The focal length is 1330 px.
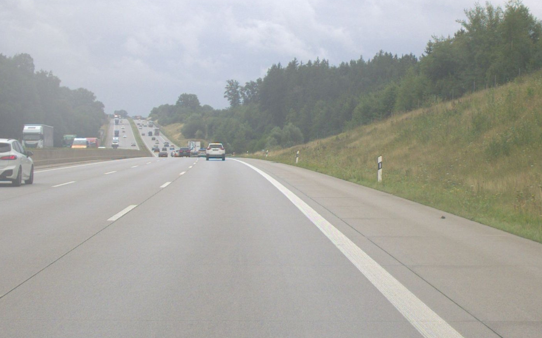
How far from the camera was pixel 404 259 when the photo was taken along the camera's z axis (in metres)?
17.1

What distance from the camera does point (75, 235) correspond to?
67.2 feet

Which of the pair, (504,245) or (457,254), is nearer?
(457,254)

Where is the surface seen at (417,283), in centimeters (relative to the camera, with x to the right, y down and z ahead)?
(154, 121, 1410)

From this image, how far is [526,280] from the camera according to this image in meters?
14.5

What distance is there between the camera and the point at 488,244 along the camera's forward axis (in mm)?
19434

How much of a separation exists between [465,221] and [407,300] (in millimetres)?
12540

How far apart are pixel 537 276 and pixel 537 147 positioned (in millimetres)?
36232

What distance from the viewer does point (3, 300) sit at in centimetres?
1244

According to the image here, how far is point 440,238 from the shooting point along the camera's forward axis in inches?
807

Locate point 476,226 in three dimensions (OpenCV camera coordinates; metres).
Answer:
(3.66, 1.02, 23.71)

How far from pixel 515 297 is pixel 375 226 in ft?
35.0

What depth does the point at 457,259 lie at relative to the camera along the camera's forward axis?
17.2 meters

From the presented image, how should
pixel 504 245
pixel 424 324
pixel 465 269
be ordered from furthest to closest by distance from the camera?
pixel 504 245, pixel 465 269, pixel 424 324

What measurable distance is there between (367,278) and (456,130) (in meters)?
63.9

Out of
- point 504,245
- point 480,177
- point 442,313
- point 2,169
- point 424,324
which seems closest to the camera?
point 424,324

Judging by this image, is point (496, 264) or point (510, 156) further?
point (510, 156)

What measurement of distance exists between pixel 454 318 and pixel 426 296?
1.65m

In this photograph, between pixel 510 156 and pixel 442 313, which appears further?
pixel 510 156

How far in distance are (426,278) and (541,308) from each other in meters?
2.40

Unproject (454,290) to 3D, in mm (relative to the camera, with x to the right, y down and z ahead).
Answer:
(1858, 1224, 13549)

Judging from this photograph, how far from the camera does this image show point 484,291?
13.5 m

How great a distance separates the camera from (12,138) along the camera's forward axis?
134 ft
